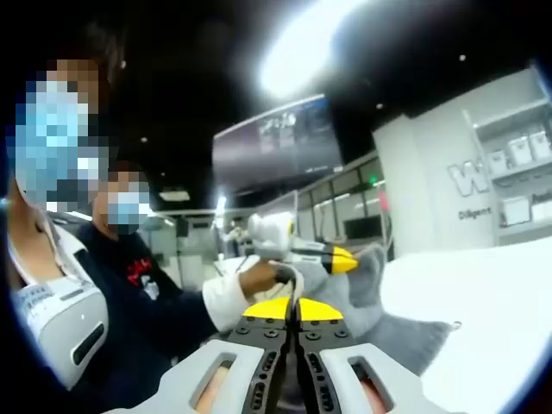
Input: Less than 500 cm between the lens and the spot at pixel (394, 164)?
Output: Yes.
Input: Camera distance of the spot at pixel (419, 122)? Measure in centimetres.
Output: 198.4 cm.
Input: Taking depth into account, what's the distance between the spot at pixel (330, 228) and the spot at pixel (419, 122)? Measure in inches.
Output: 129.6 in.
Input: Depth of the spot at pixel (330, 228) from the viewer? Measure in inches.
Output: 181.6 in.
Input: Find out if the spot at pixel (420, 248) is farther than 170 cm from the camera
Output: Yes.
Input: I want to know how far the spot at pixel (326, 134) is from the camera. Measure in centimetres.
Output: 61.4 cm.
